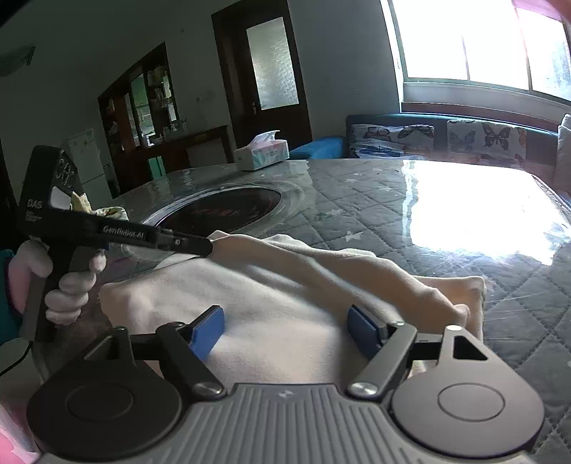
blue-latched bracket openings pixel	Not in this picture
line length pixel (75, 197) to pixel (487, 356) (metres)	0.708
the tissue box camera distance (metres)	0.632
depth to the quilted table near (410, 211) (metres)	0.305
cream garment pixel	(271, 307)
